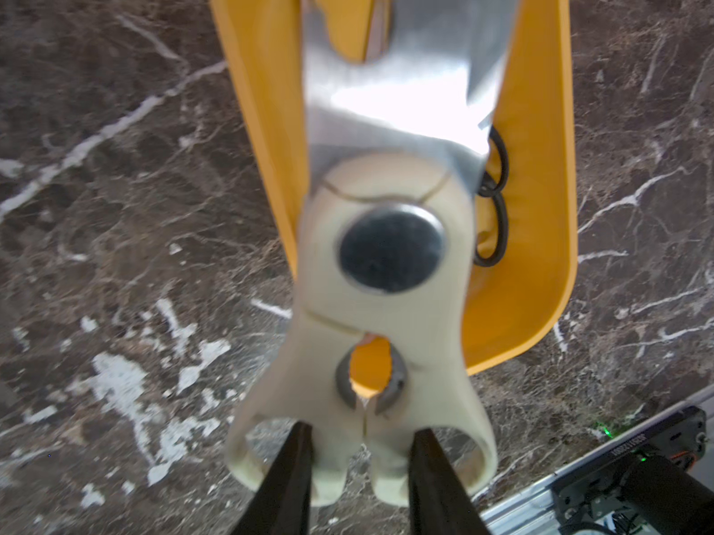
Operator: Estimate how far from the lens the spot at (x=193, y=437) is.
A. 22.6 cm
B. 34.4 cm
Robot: A
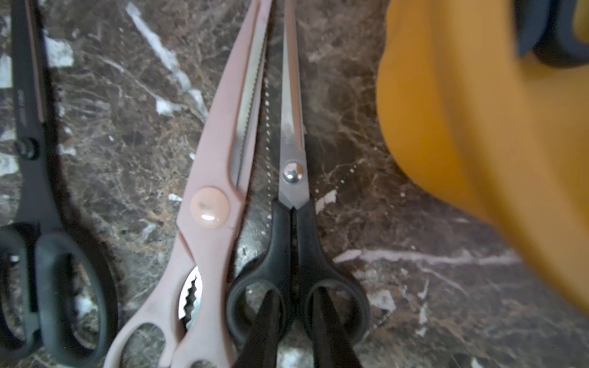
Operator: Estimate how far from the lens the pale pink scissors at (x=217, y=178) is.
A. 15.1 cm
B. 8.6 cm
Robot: B
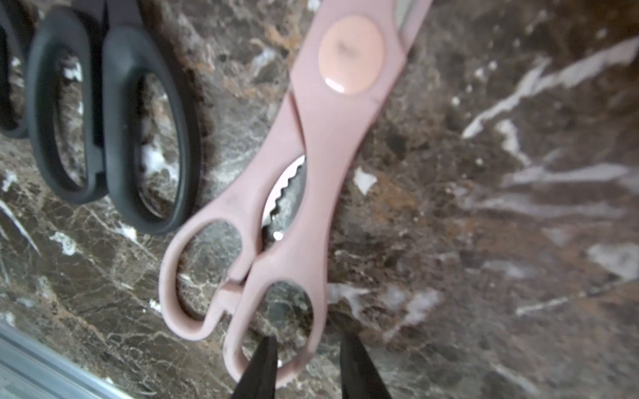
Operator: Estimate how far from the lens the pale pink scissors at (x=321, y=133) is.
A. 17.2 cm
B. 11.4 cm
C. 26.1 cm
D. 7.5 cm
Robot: D
